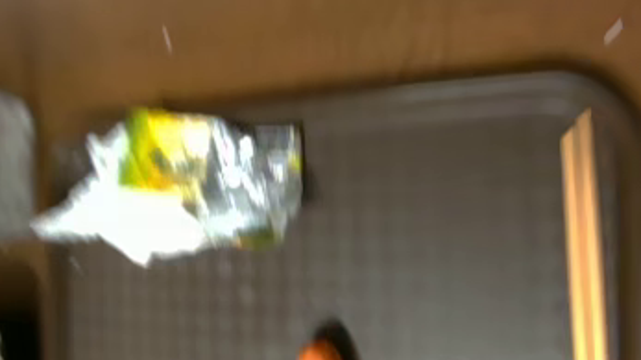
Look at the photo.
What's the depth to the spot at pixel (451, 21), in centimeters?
~35.6 cm
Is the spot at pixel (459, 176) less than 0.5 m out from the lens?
Yep
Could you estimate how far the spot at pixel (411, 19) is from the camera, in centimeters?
~36.6 cm
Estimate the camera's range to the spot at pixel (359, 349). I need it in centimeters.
~36.4 cm
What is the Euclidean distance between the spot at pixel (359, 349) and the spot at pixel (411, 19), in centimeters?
~20.2 cm
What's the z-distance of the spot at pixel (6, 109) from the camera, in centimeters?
~47.7 cm
